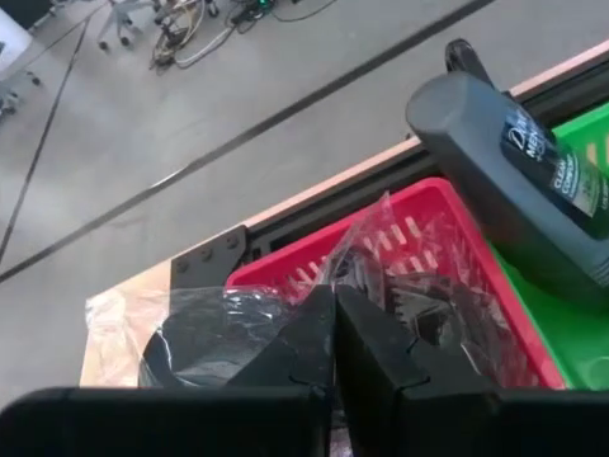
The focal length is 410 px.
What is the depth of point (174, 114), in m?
2.444
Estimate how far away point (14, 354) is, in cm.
194.8
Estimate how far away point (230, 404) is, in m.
0.034
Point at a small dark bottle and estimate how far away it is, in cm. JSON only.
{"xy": [556, 216], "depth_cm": 12.3}
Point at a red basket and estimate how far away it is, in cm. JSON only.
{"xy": [426, 205], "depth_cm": 17.3}
